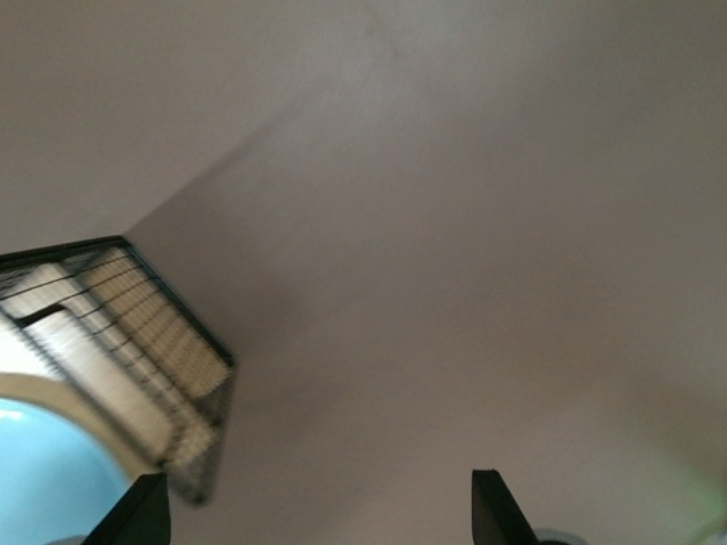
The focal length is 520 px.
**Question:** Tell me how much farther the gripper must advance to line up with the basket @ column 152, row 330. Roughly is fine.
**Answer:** 28 centimetres

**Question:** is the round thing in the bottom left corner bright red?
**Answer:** No, it's light blue.

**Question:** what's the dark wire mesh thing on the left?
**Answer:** a wire basket

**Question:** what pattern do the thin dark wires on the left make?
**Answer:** a grid

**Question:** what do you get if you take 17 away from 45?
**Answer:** 45 minus 17 is 28.

